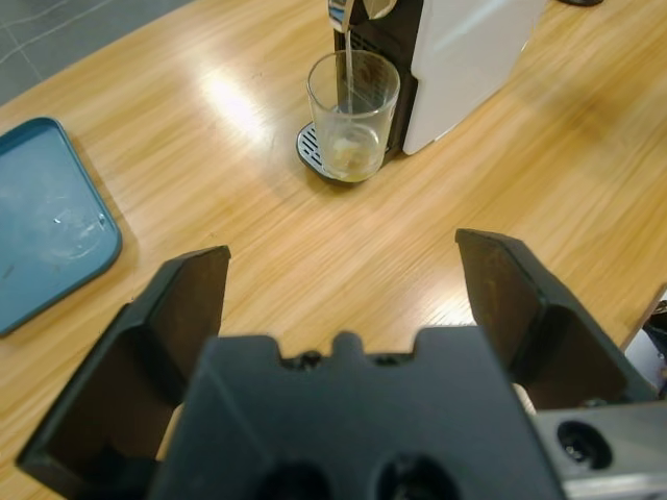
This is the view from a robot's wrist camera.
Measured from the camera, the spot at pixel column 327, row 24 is 42.9cm away.
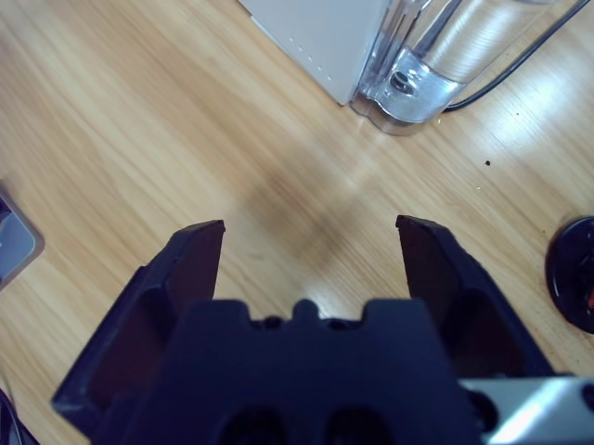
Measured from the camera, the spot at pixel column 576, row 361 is 24.5cm away.
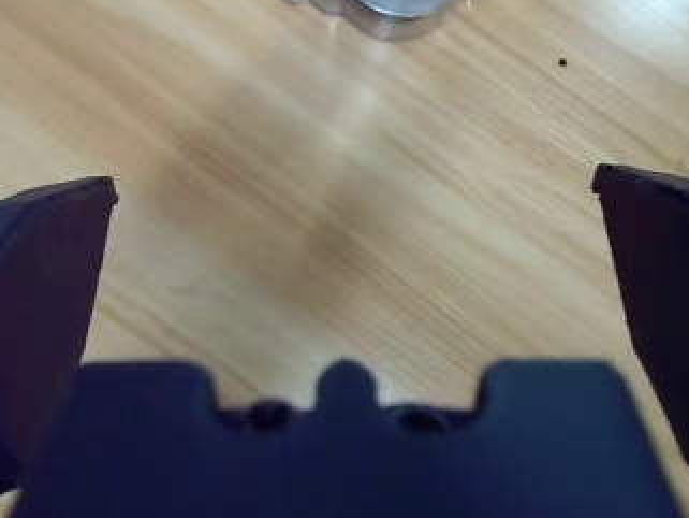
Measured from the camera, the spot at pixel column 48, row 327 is 9.3cm away.
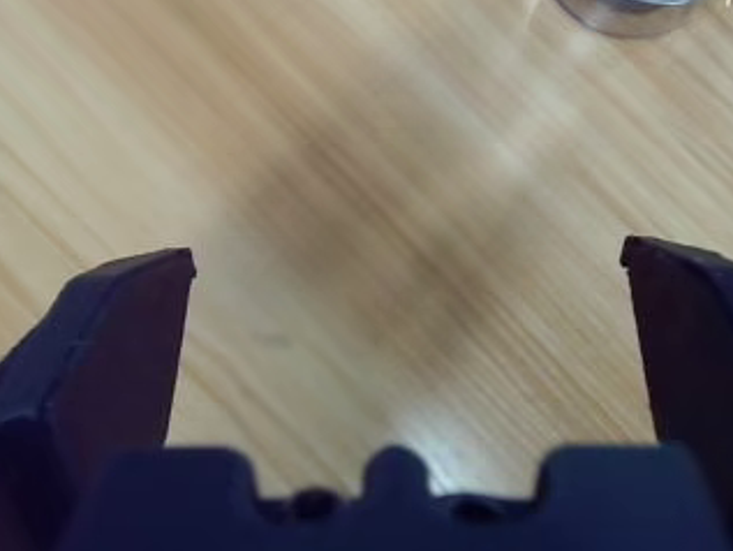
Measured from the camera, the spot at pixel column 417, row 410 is 23.5cm away.
